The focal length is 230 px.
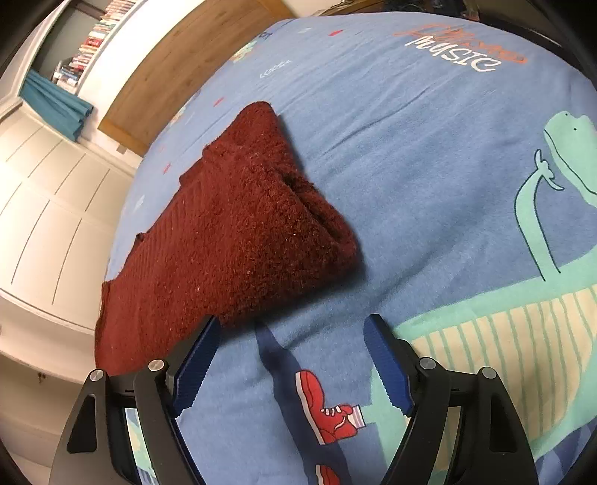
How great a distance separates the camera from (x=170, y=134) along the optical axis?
885 millimetres

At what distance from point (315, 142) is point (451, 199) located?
135 mm

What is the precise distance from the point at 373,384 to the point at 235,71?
3.516 feet

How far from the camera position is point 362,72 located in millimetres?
201

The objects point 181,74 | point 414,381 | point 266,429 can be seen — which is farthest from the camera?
point 181,74

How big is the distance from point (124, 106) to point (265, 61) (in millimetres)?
1475

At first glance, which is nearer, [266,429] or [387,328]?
[387,328]

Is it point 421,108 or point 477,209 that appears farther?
point 421,108

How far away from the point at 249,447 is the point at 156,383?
0.344 feet

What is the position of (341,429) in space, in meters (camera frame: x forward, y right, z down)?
(0.097, 0.026, 0.094)

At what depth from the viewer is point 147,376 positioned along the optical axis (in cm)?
6.2

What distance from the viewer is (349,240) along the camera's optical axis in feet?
0.42

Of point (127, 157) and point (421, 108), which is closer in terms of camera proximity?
point (421, 108)

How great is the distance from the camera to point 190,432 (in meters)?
0.15

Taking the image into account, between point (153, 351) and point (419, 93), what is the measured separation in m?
0.35

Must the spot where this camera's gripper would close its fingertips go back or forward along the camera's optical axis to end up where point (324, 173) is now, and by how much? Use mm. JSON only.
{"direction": "forward", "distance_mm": 43}

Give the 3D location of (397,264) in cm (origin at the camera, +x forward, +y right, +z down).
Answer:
(11.6, 5.5, 0.5)

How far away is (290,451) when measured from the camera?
0.10 meters

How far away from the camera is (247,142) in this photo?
207mm

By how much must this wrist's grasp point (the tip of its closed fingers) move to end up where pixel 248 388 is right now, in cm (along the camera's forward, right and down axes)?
(0.8, -3.3, 5.4)

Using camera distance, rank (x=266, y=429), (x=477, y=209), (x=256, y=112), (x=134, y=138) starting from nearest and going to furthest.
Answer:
(x=477, y=209)
(x=266, y=429)
(x=256, y=112)
(x=134, y=138)

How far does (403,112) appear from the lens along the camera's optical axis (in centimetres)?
14.8

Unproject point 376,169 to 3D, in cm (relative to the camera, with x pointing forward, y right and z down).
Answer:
(14.5, 5.6, -5.9)

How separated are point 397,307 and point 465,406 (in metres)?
0.06

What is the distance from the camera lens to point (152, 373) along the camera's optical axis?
64 millimetres

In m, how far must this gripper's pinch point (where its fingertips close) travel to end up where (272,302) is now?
0.02

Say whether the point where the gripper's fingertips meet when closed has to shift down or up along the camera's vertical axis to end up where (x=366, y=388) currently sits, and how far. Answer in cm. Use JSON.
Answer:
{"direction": "down", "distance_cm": 3.2}
